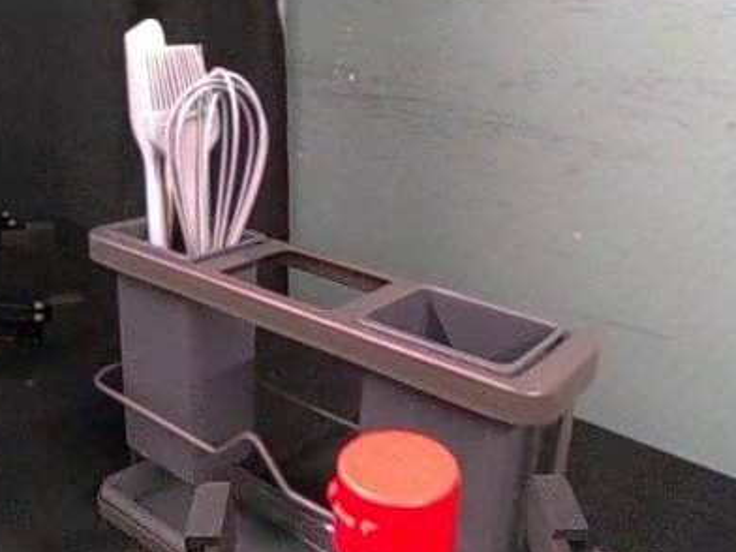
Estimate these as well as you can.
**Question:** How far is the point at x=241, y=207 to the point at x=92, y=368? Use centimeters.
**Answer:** ~27.3 centimeters.

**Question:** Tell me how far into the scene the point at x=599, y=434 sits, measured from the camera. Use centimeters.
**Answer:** ~52.4 centimeters.

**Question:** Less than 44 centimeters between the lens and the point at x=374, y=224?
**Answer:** No.

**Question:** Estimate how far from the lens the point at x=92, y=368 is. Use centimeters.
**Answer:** ~55.1 centimeters.

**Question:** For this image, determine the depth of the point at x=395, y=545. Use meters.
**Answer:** ~0.165 meters.

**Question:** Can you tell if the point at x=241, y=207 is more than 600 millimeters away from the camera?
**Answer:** No.

